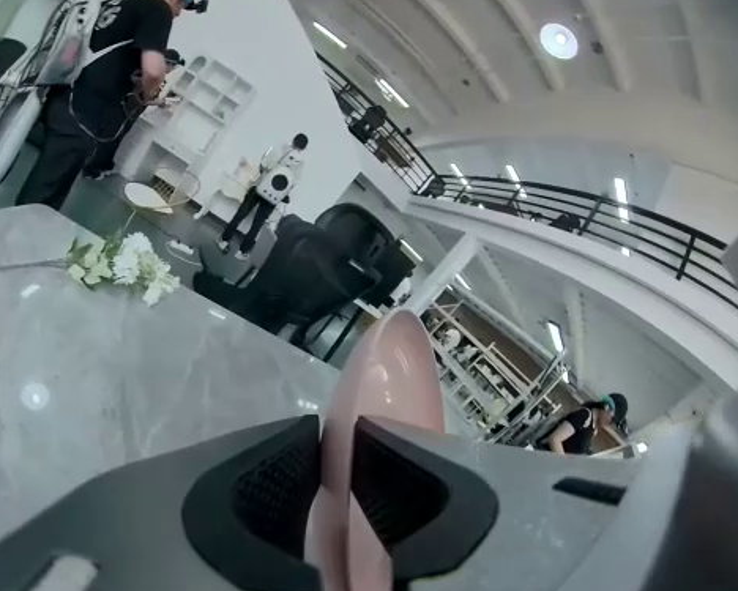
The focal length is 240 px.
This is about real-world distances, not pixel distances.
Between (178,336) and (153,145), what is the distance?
3527mm

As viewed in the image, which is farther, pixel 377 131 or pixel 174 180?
pixel 377 131

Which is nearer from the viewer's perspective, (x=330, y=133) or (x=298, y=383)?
(x=298, y=383)

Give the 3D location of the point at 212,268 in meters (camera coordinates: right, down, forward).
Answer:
(-0.614, -0.110, 0.809)

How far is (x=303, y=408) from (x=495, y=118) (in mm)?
6417

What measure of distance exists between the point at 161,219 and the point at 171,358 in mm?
2636

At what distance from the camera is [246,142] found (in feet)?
8.71

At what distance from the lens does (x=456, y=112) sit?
5116 mm

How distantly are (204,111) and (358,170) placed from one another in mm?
2428

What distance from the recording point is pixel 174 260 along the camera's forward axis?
162.1cm

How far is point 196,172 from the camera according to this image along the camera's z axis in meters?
2.51

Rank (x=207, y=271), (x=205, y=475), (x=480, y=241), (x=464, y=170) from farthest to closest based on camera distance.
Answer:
(x=464, y=170) > (x=480, y=241) > (x=207, y=271) > (x=205, y=475)

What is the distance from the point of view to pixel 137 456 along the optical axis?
0.537ft

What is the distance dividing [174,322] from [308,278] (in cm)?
48.0

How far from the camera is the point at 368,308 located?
1.87 metres

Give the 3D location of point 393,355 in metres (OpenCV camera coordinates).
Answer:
(0.020, 0.047, 0.185)

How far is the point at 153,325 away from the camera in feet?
1.06

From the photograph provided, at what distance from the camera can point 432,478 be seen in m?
0.06

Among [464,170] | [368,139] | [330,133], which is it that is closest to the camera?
[330,133]

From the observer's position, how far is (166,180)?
231.2cm

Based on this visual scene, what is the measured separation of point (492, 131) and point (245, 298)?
589.9 centimetres

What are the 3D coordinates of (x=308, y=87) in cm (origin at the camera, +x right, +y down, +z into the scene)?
(-75.1, -292.7, 262.4)

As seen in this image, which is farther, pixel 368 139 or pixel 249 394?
pixel 368 139
